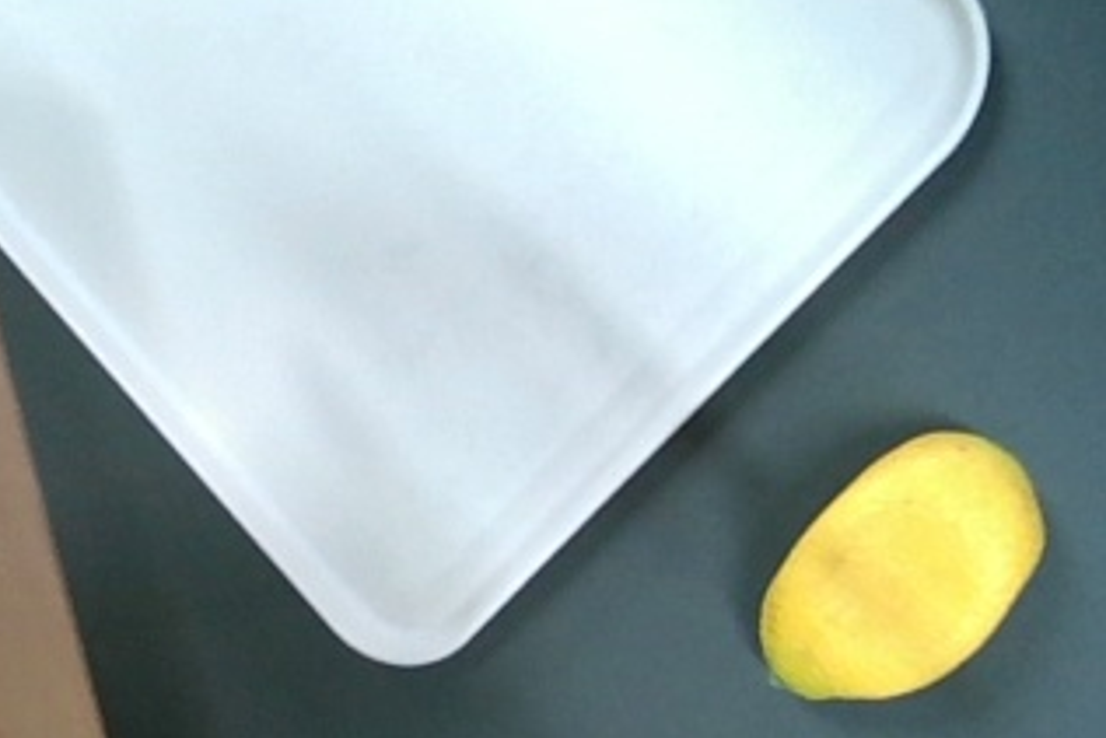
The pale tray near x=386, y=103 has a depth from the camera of 0.434 m.
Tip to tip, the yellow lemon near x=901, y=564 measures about 0.086 m.
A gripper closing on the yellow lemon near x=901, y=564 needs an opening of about 0.055 m.
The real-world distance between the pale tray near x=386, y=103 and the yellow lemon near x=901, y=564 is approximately 0.214 m.
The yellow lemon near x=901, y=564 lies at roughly 0.361 m from the camera.
